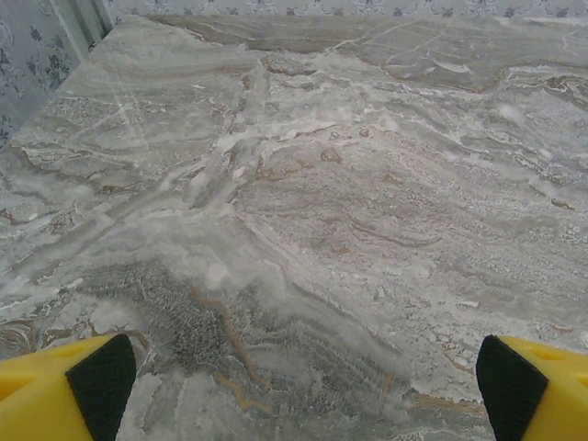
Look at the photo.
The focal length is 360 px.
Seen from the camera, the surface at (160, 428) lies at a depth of 142 millimetres.
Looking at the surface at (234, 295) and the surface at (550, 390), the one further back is the surface at (234, 295).
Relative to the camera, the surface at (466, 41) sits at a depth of 334 millimetres.
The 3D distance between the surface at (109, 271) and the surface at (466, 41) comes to 354 millimetres.
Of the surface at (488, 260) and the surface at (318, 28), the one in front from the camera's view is the surface at (488, 260).
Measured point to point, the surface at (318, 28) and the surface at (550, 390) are 373 millimetres apart.
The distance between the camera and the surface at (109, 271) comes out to 189 millimetres.
